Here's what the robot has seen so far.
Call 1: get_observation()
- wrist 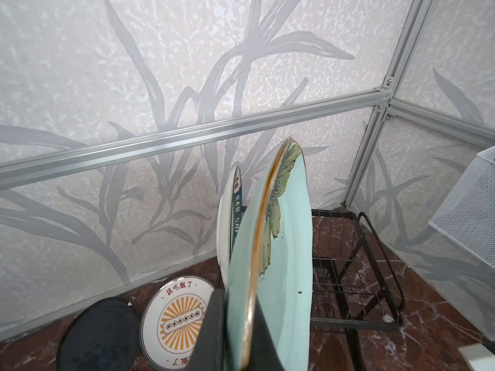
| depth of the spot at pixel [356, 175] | 76.5 centimeters |
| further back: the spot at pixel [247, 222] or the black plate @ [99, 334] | the black plate @ [99, 334] |
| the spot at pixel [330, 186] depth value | 78.2 centimeters |
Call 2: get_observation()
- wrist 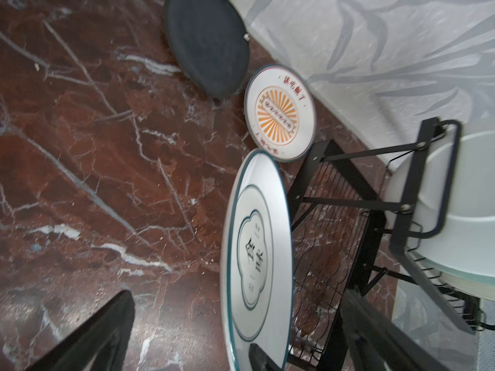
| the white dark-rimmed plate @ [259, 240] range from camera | 21.9 centimeters |
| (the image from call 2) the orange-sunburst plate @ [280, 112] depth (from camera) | 47.8 centimeters |
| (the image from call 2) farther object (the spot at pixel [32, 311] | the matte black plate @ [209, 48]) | the matte black plate @ [209, 48] |
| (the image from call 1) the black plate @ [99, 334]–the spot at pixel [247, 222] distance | 60.7 centimeters |
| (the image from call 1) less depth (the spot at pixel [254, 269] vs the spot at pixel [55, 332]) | the spot at pixel [254, 269] |
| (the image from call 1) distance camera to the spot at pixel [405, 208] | 66.4 centimeters |
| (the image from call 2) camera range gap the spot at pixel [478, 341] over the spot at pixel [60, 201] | 24.7 centimeters |
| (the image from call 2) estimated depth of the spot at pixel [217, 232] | 39.8 centimeters |
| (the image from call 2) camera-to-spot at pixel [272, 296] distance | 23.0 centimeters |
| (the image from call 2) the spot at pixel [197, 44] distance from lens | 38.2 centimeters |
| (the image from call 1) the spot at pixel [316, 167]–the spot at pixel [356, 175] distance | 18.3 centimeters |
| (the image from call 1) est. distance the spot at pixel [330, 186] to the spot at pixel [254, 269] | 76.6 centimeters |
